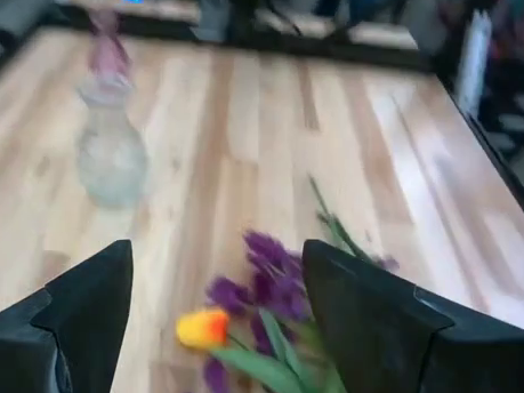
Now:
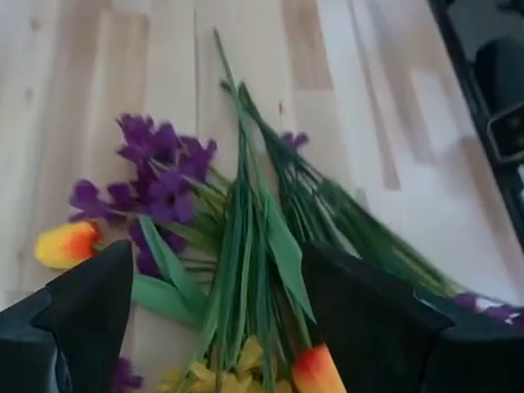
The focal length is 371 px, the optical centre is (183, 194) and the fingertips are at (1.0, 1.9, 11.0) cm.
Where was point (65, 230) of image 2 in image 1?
[201, 315]
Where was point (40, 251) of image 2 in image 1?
[180, 330]
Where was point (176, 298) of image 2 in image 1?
[295, 384]
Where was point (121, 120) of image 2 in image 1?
[246, 234]
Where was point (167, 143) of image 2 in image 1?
[279, 255]
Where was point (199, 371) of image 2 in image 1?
out of view
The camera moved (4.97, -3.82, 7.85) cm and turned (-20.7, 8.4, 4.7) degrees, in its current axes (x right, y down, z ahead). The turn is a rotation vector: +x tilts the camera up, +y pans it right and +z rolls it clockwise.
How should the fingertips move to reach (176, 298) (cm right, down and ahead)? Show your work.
In image 1: (295, 384)
Lens distortion: small
Without the rotation = (295, 384) rotated by (20.7, -8.4, -4.7) degrees = (237, 226)
Disparity in y = 226 - 298 = -72 px
Pixels from centre = 226 - 194 = 32 px
Depth = (focal length * move down - pixels from centre * move ahead) / disparity = (371 * (-3.82) - 32 * 7.85) / (-72) = (-1417.22 - 251.2) / (-72) = -1668.42 / (-72) = 23.2 cm
Right of the camera = (x - centre x) * depth / focal length = (176 - 183) * 23.2 / 371 = -0.4 cm
Down from the camera = (y - centre y) * depth / focal length = (298 - 194) * 23.2 / 371 = 6.5 cm
From the fingertips = (right, down, depth) - fingertips = (-0.4, 6.5, 23.2) - (1.0, 1.9, 11.0) = (-1.4, 4.6, 12.2) cm
Between the fingers? no
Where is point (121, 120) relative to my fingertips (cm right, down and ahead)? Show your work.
In image 1: (246, 234)
Lens distortion: small
Without the rotation = (246, 234) rotated by (20.7, -8.4, -4.7) degrees = (189, 95)
Disparity in x = 189 - 121 = 68 px
Pixels from centre = 189 - 183 = 6 px
Depth = (focal length * move right - pixels from centre * move ahead) / disparity = (371 * 4.97 - 6 * 7.85) / 68 = (1843.87 - 47.1) / 68 = 1796.77 / 68 = 26.4 cm
Right of the camera = (x - centre x) * depth / focal length = (121 - 183) * 26.4 / 371 = -4.4 cm
Down from the camera = (y - centre y) * depth / focal length = (120 - 194) * 26.4 / 371 = -5.3 cm
From the fingertips = (right, down, depth) - fingertips = (-4.4, -5.3, 26.4) - (1.0, 1.9, 11.0) = (-5.4, -7.2, 15.4) cm
Between the fingers? no
